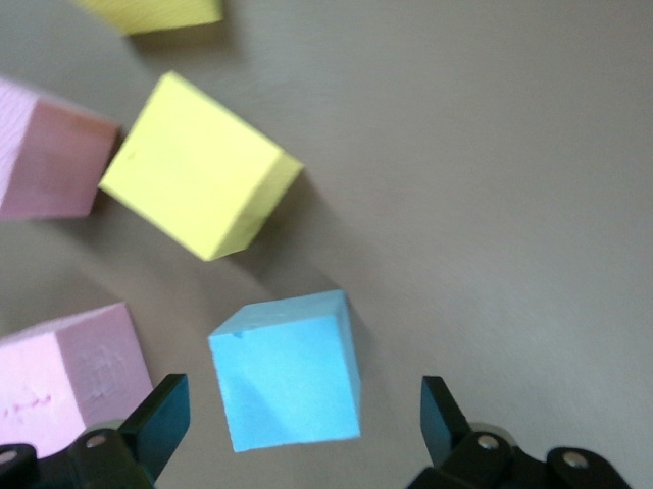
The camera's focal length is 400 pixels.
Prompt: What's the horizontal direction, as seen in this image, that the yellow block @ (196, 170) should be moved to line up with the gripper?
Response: right

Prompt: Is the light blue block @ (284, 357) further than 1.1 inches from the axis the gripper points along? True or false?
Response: false

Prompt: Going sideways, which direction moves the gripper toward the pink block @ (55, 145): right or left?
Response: left

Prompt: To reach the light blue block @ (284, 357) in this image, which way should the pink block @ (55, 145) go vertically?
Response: down

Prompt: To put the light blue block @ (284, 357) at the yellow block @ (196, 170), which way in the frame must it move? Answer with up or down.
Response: up

